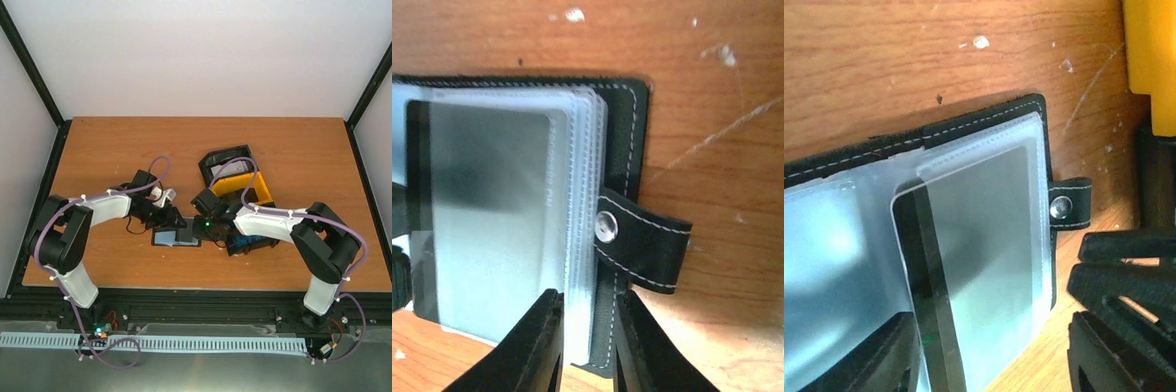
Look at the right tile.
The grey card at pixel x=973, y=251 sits 3 cm from the gripper's fingertips.
